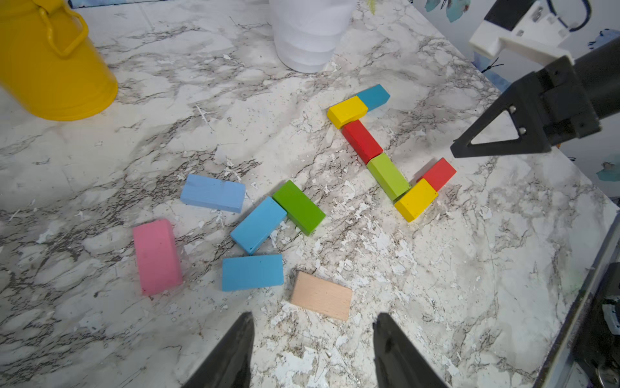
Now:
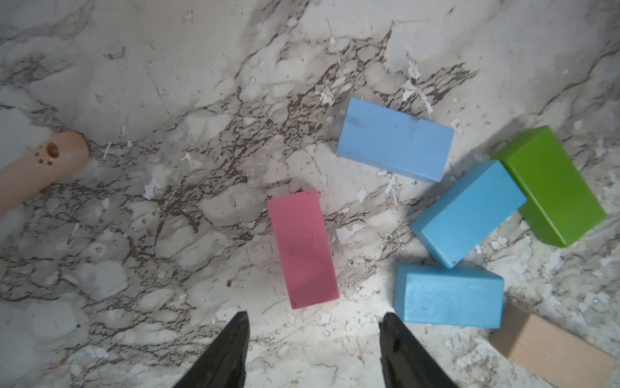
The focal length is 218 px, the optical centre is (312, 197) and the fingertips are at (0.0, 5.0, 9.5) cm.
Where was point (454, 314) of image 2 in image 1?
[254, 280]
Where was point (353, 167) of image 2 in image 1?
[195, 209]
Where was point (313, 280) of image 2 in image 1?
[161, 275]
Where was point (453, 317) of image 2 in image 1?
[254, 281]
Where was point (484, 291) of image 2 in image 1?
[271, 263]
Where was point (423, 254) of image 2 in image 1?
[241, 253]
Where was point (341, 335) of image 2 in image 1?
[185, 319]
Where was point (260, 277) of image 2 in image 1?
[123, 286]
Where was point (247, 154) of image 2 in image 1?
[125, 208]
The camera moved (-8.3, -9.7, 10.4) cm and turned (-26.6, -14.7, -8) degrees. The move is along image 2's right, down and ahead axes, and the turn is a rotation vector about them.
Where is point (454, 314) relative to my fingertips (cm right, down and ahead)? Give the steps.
In image 1: (254, 280)
Lens distortion: small
Corrected for the turn = (254, 280) rotated by (26.6, 14.7, 8) degrees = (310, 170)
Shift in x = 310 - 454 = -144 px
Pixels from centre = 310 - 312 = -2 px
Depth = (focal length * move right - pixels from centre * move ahead) / shift = (218 * (-8.3) - (-2) * 10.4) / (-144) = (-1809.4 - (-20.8)) / (-144) = -1788.6 / (-144) = 12.4 cm
Right of the camera: about 8.1 cm
Down from the camera: about 6.3 cm
From the fingertips = (right, down, depth) - fingertips = (8.1, 6.3, 12.4) - (0.0, 5.0, 9.5) = (8.1, 1.3, 2.9) cm
Is that point where the fingertips would close? no
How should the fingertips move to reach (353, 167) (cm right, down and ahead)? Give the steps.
In image 1: (195, 209)
Lens distortion: small
Corrected for the turn = (195, 209) rotated by (26.6, 14.7, 8) degrees = (259, 93)
Shift in x = 259 - 353 = -94 px
Pixels from centre = 259 - 312 = -53 px
Depth = (focal length * move right - pixels from centre * move ahead) / shift = (218 * (-8.3) - (-53) * 10.4) / (-94) = (-1809.4 - (-551.2)) / (-94) = -1258.2 / (-94) = 13.4 cm
Right of the camera = (x - centre x) * depth / focal length = (353 - 312) * 13.4 / 218 = 2.5 cm
Down from the camera = (y - centre y) * depth / focal length = (167 - 197) * 13.4 / 218 = -1.8 cm
From the fingertips = (right, down, depth) - fingertips = (2.5, -1.8, 13.4) - (0.0, 5.0, 9.5) = (2.5, -6.8, 3.9) cm
Is that point where the fingertips would close? no
